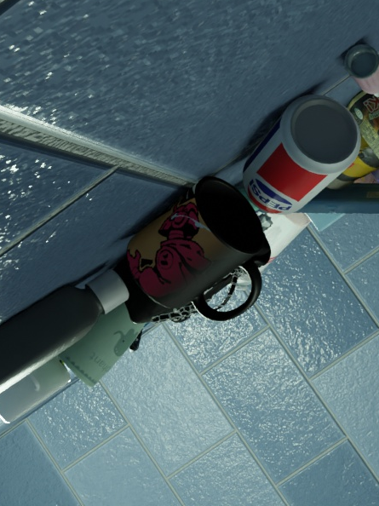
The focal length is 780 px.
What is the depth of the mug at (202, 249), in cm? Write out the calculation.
Opposite edges: (117, 269), (261, 222)
True span ~ 13.8 cm
Span in the image = sqrt((261 - 117)**2 + (269 - 222)**2) = 151 px
Distance = focal length * true span / span in the image = 780 * 13.8 / 151 = 71.3 cm
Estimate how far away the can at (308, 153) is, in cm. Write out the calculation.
Opposite edges: (342, 104), (258, 209)
True span ~ 11.8 cm
Span in the image = sqrt((342 - 258)**2 + (209 - 104)**2) = 134 px
Distance = focal length * true span / span in the image = 780 * 11.8 / 134 = 68.7 cm
